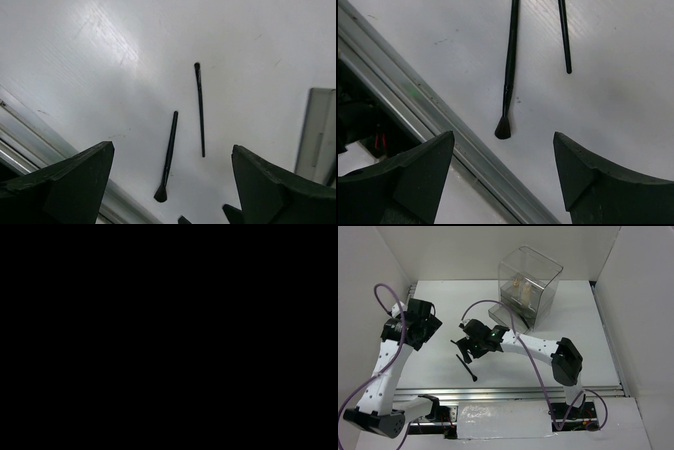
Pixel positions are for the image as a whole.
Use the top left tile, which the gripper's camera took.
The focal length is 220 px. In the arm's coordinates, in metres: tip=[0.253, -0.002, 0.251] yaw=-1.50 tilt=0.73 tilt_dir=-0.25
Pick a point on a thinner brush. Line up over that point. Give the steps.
Thinner brush: at (201, 108)
Going straight down, the gripper lands at: (138, 106)
Gap right in the picture ≈ 0.112 m
Gap up in the picture ≈ -0.004 m
Picture right, in the arm's axes = (cos(yaw), sin(yaw)) = (cos(-1.50), sin(-1.50)) = (0.071, -0.997)
Picture up, in the arm's axes = (-sin(yaw), cos(yaw)) = (0.997, 0.071)
Move = gap right × picture right + gap up × picture up = 0.112 × (0.071, -0.997) + (-0.004) × (0.997, 0.071) = (0.004, -0.112) m
Goal = tip + move = (0.253, -0.002) + (0.004, -0.112) = (0.257, -0.114) m
Length of the move = √(0.004² + (-0.112)²) = 0.112 m
Lined up to begin with (within 0.02 m)? 0.112 ≥ 0.02, so no
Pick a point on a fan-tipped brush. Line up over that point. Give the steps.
Fan-tipped brush: at (168, 156)
Going straight down, the gripper lands at: (138, 106)
Gap right in the picture ≈ 0.051 m
Gap up in the picture ≈ -0.091 m
Picture right, in the arm's axes = (cos(yaw), sin(yaw)) = (cos(-1.50), sin(-1.50)) = (0.071, -0.997)
Picture up, in the arm's axes = (-sin(yaw), cos(yaw)) = (0.997, 0.071)
Move = gap right × picture right + gap up × picture up = 0.051 × (0.071, -0.997) + (-0.091) × (0.997, 0.071) = (-0.087, -0.057) m
Goal = tip + move = (0.253, -0.002) + (-0.087, -0.057) = (0.166, -0.059) m
Length of the move = √((-0.087)² + (-0.057)²) = 0.104 m
Lined up to begin with (within 0.02 m)? 0.104 ≥ 0.02, so no
